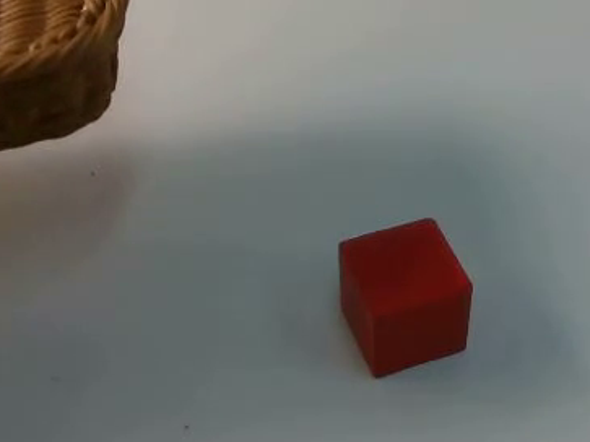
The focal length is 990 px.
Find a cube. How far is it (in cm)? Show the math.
Location: (402, 293)
Opposite edges: (385, 230), (428, 362)
Span in pixels = sqrt((428 - 385)**2 + (362 - 230)**2) = 139 px
True span ~ 6.7 cm
Distance = focal length * true span / span in pixels = 990 * 6.7 / 139 = 47.7 cm
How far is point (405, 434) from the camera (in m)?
0.457
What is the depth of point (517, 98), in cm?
61.6
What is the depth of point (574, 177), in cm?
56.7
